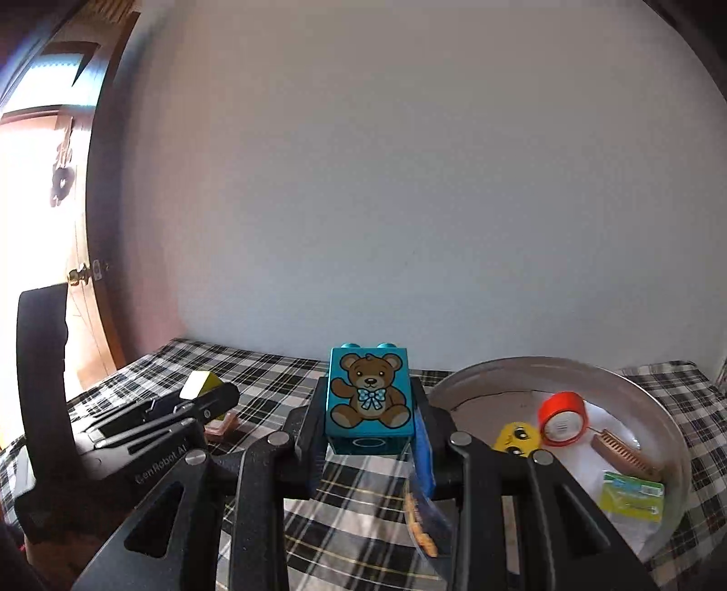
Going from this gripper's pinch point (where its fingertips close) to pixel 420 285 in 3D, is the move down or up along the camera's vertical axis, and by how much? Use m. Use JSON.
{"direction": "up", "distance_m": 0.074}

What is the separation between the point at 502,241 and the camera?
32.5cm

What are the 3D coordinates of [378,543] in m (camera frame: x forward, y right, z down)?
(0.156, 0.009, 0.172)

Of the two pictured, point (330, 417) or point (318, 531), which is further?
point (318, 531)

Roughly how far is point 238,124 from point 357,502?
56.4cm

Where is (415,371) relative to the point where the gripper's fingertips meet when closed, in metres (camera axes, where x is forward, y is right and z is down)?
(0.276, 0.072, 0.050)

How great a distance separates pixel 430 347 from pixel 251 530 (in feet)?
1.230

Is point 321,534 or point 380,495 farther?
point 380,495

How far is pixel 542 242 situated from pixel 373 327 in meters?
0.272

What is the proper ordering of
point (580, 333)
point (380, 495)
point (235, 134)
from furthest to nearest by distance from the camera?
point (235, 134) > point (580, 333) > point (380, 495)

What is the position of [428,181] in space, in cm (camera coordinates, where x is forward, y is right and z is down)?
(32.9, 8.1, -17.1)

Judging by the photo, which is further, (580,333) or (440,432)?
(580,333)

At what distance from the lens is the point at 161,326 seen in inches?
23.50

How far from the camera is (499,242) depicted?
326 millimetres

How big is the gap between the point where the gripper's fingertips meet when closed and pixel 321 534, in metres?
0.144

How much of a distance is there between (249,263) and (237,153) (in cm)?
20.1

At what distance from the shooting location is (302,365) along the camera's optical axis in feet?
1.446

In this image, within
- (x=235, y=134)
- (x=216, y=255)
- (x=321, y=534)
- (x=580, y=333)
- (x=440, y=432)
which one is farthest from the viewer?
(x=216, y=255)

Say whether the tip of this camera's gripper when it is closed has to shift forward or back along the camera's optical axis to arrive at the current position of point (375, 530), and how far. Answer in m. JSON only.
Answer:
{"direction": "forward", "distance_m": 0.039}

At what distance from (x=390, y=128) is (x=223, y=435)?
0.431 m

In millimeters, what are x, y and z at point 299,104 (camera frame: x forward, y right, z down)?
(335, -103, -322)

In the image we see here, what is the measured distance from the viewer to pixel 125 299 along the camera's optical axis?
64.2 centimetres

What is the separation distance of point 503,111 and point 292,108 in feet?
1.015

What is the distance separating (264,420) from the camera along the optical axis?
0.306m

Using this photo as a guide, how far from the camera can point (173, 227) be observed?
491 mm

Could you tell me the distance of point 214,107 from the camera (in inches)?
14.56

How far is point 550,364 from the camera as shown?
270 millimetres
